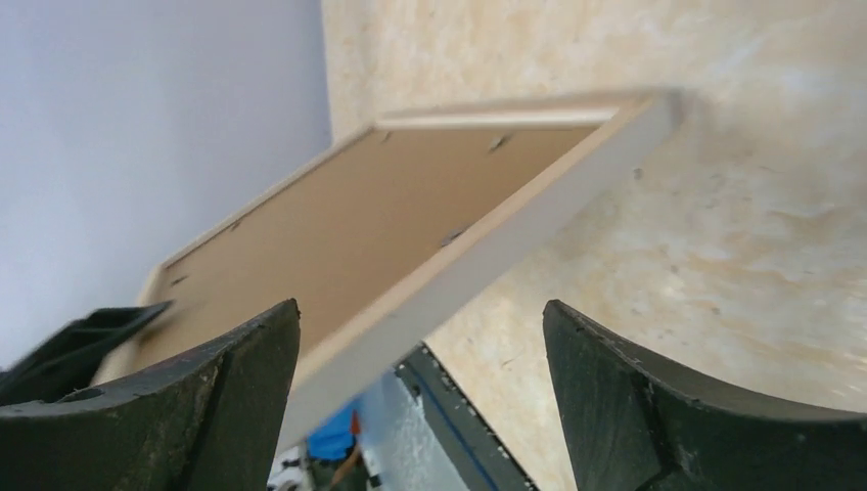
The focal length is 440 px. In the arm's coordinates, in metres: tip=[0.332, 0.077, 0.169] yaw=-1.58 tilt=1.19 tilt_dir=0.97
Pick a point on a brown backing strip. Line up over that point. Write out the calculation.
Brown backing strip: pixel (323, 248)
Going straight down, the gripper lands at: (714, 247)
Offset right in the picture ≈ -0.170 m
Offset up in the picture ≈ -0.030 m
Picture right, in the arm's axes = (cos(yaw), sin(yaw)) = (cos(-1.58), sin(-1.58)) = (-0.009, -1.000)
Picture up, in the arm's axes = (-sin(yaw), cos(yaw)) = (1.000, -0.009)
Move = offset right × picture right + offset up × picture up = -0.170 × (-0.009, -1.000) + (-0.030) × (1.000, -0.009) = (-0.028, 0.170) m
New position = tip + move = (0.332, 0.077) + (-0.028, 0.170) = (0.304, 0.247) m
Distance to move = √((-0.028)² + 0.170²) = 0.172 m
Lined up before moving (within 0.02 m)? 0.172 ≥ 0.02, so no
